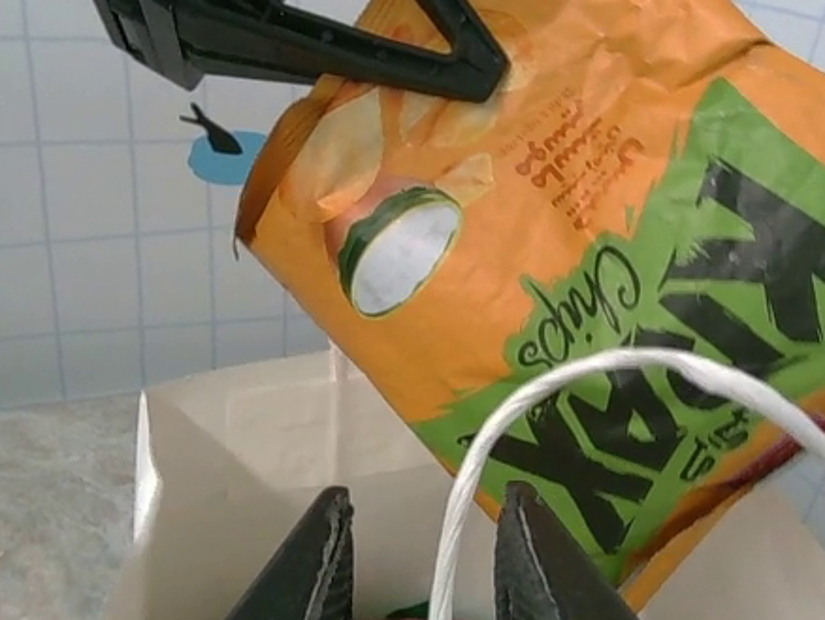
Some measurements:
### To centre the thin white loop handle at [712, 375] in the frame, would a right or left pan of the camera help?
right

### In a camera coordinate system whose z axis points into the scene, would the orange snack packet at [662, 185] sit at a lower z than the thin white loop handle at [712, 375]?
no

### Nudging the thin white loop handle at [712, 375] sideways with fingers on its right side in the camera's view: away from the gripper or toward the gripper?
toward the gripper

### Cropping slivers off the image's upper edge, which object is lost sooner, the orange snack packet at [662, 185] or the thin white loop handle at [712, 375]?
the orange snack packet

